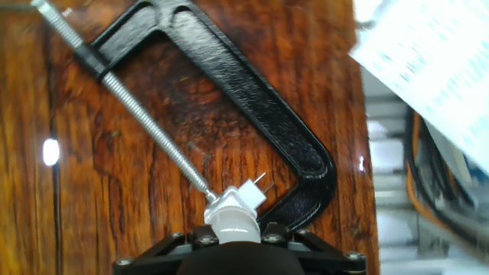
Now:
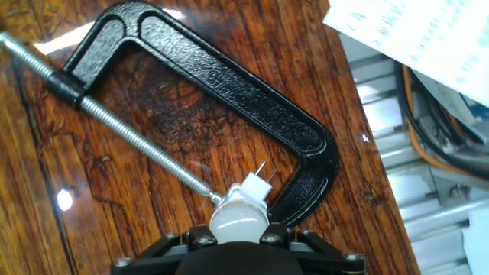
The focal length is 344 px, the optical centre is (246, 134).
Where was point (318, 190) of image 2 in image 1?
[309, 212]
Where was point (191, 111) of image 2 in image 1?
[206, 108]
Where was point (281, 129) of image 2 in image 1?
[288, 146]
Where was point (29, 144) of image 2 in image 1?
[44, 103]
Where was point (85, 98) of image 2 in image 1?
[107, 75]
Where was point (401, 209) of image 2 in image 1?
[381, 249]
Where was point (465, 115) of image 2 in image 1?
[464, 175]
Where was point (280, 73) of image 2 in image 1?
[298, 92]
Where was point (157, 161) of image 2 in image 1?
[163, 148]
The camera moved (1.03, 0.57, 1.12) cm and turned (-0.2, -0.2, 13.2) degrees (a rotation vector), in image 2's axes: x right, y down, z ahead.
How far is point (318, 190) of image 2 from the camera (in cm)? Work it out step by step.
In image 1: (309, 212)
Lens distortion: small
Without the rotation = (309, 212) rotated by (0.2, 0.2, -13.2) degrees = (326, 194)
Shift in x = 326 - 318 = 8 px, too small to triangulate
Estimated depth ≈ 36.1 cm
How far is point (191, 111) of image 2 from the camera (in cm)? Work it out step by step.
In image 1: (206, 108)
Lens distortion: small
Without the rotation = (206, 108) rotated by (0.2, 0.2, -13.2) degrees = (202, 116)
Shift in x = 202 - 191 = 11 px
Pixels from centre = 202 - 246 = -44 px
Depth = (focal length * move right - pixels from centre * move ahead) / shift = (344 * 1.03 - (-44) * 1.12) / 11 = (354.32 - (-49.28)) / 11 = 403.6 / 11 = 36.7 cm
